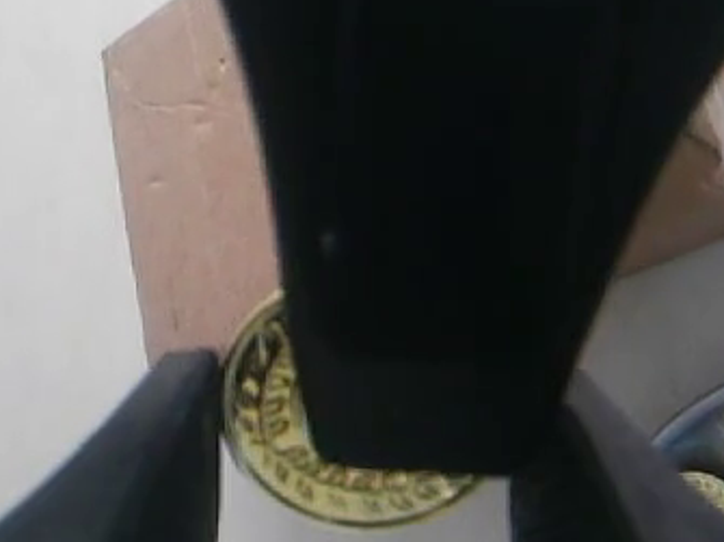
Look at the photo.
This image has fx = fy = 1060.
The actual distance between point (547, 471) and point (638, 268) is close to 28 centimeters.
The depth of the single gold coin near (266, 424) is 13 centimeters.
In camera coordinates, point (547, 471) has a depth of 10 centimeters.
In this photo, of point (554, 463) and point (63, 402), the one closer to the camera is point (554, 463).
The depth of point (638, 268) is 37 centimeters.
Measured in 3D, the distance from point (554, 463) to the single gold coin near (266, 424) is 4 centimeters.
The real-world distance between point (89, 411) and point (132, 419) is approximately 46 centimeters.
